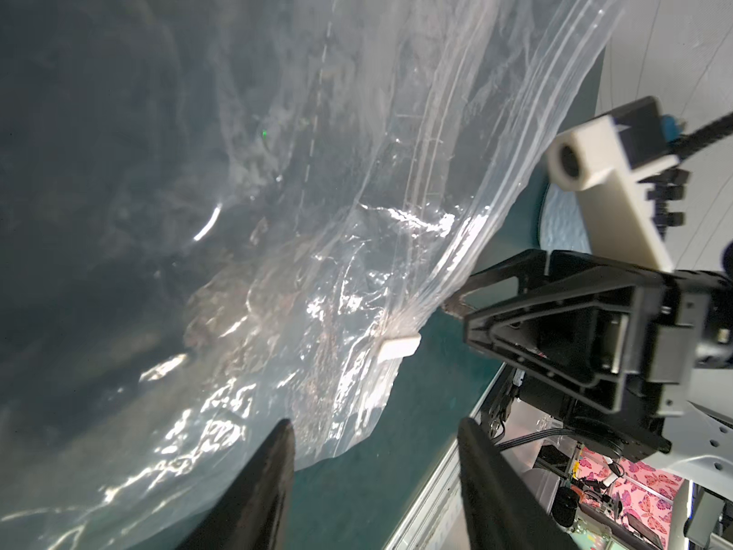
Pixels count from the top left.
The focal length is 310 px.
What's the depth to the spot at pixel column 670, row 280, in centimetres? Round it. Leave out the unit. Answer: 15
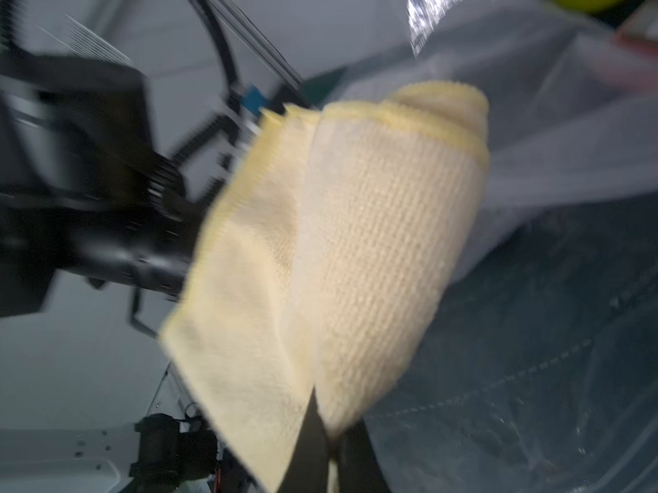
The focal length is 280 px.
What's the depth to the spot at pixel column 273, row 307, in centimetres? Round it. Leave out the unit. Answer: 13
